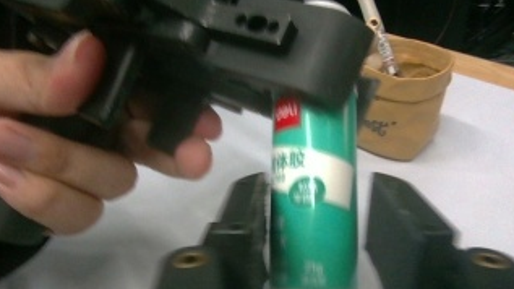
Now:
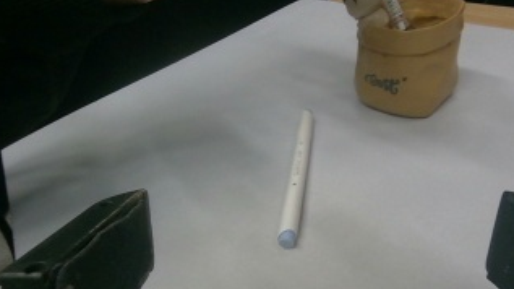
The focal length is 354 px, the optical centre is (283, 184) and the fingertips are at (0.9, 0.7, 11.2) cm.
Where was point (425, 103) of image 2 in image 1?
[409, 146]
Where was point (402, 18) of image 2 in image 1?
[393, 62]
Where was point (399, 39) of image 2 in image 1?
[393, 85]
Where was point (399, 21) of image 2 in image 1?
[390, 65]
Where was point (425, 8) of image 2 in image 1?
[414, 55]
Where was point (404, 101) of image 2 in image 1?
[390, 143]
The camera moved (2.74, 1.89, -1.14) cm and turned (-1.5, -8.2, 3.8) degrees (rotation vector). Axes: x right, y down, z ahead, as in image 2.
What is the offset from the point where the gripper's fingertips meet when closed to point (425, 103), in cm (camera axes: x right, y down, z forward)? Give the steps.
In image 1: (409, 146)
Lens distortion: small
Corrected for the turn = (409, 146) rotated by (1.5, 8.2, -3.8) degrees = (467, 123)
Shift in x = 467 - 425 = 42 px
Pixels from centre = 467 - 283 = 184 px
Depth = (focal length * move right - pixels from centre * move ahead) / shift = (354 * 2.74 - 184 * (-1.14)) / 42 = (969.96 - (-209.76)) / 42 = 1179.72 / 42 = 28.1 cm
Right of the camera = (x - centre x) * depth / focal length = (425 - 283) * 28.1 / 354 = 11.3 cm
Down from the camera = (y - centre y) * depth / focal length = (103 - 184) * 28.1 / 354 = -6.4 cm
From the fingertips = (right, down, depth) - fingertips = (11.3, -6.4, 28.1) - (0.9, 0.7, 11.2) = (10.4, -7.1, 16.9) cm
Is that point where the fingertips would close? no
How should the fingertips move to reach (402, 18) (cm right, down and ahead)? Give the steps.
In image 1: (393, 62)
Lens distortion: small
Corrected for the turn = (393, 62) rotated by (1.5, 8.2, -3.8) degrees = (444, 35)
Shift in x = 444 - 402 = 42 px
Pixels from centre = 444 - 283 = 161 px
Depth = (focal length * move right - pixels from centre * move ahead) / shift = (354 * 2.74 - 161 * (-1.14)) / 42 = (969.96 - (-183.54)) / 42 = 1153.5 / 42 = 27.5 cm
Right of the camera ~ 9.3 cm
Down from the camera ~ -13.0 cm
From the fingertips = (right, down, depth) - fingertips = (9.3, -13.0, 27.5) - (0.9, 0.7, 11.2) = (8.4, -13.7, 16.3) cm
Is that point where the fingertips would close? no
